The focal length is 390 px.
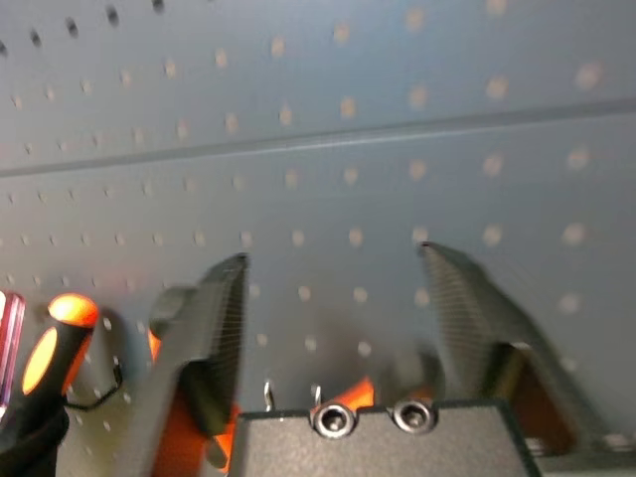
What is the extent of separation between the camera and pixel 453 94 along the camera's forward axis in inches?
6.16

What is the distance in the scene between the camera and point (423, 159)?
6.56 inches

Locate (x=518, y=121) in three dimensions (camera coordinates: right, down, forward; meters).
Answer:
(0.079, -0.044, 0.150)

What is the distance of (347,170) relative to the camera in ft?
0.594

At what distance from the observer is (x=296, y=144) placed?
7.40 inches

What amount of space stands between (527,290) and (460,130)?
0.234 ft

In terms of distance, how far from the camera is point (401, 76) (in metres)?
0.163

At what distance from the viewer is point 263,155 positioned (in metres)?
0.197

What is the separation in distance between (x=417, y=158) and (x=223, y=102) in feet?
0.334

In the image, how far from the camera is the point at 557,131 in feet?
0.477

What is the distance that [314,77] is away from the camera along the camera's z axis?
0.177 m

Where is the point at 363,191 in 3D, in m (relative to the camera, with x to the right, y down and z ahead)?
(0.023, -0.021, 0.180)

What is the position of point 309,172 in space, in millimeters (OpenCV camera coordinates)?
(-2, -31, 189)

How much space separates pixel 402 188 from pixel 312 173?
4.4 centimetres

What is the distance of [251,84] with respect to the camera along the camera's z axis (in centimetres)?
19.1
